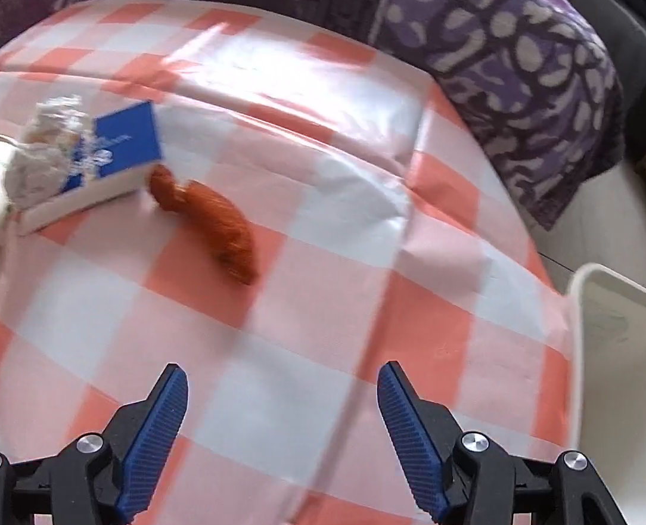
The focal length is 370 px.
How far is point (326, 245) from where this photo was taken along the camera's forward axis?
19.1 cm

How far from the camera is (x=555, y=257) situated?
579 millimetres

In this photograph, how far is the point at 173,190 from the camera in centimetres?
17.3

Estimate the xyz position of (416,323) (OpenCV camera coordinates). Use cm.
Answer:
(4.8, 3.0, 18.2)

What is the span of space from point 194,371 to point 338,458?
3.04 inches

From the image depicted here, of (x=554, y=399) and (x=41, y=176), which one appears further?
(x=554, y=399)

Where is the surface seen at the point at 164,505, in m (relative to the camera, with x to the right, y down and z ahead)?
(-0.068, 0.108, 0.125)

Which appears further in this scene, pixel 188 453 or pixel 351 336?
pixel 351 336

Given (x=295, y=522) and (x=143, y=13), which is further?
(x=143, y=13)

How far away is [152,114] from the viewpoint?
190mm

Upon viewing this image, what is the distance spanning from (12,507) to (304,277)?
0.515 ft

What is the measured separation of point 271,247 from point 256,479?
114mm

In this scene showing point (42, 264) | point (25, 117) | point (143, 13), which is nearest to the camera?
point (42, 264)

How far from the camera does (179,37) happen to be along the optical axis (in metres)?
0.257

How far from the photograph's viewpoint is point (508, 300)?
202 mm

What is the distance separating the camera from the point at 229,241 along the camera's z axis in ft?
0.545

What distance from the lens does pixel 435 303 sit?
189mm

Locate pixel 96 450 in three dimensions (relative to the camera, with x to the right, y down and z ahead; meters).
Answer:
(-0.050, 0.042, 0.062)

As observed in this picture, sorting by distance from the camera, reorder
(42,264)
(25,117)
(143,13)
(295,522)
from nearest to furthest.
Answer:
(295,522), (42,264), (25,117), (143,13)

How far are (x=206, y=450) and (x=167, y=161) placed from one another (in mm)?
162

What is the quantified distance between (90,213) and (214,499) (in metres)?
0.168

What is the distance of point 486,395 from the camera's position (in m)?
0.173

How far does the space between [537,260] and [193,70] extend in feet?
0.971
